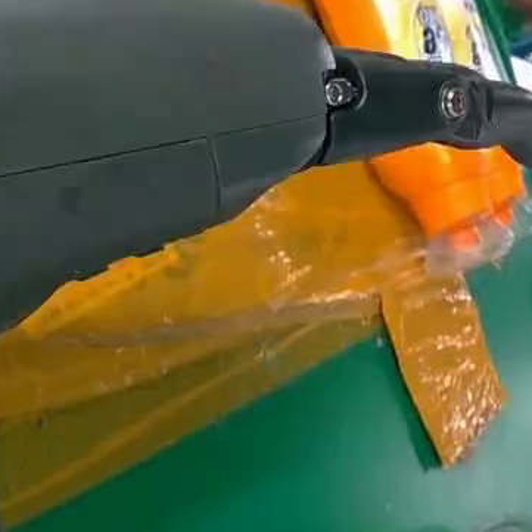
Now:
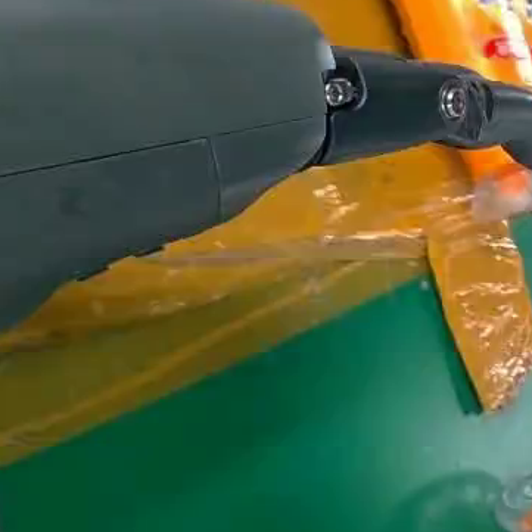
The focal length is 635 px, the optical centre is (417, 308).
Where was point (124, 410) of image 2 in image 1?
[67, 495]
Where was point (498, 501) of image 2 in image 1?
out of view
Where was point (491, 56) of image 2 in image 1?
hidden
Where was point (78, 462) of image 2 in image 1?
out of view
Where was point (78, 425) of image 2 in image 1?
[19, 514]
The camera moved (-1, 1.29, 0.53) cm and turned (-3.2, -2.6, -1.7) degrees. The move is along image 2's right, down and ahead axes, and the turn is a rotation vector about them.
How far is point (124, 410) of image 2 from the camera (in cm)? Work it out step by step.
In image 1: (67, 495)
Lens distortion: small
Corrected for the turn = (67, 495) rotated by (3.2, 2.6, 1.7) degrees = (104, 444)
Disparity in y = 444 − 410 = 34 px
Pixels from centre = 444 − 308 = 136 px
Depth = (focal length × move down − pixels from centre × move ahead) ÷ disparity = (635 × 1.29 − 136 × 0.53) ÷ 34 = (819.15 − 72.08) ÷ 34 = 747.07 ÷ 34 = 22.0 cm
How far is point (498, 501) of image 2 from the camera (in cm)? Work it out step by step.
In image 1: out of view, so can't triangulate
Estimated depth ≈ 38.6 cm
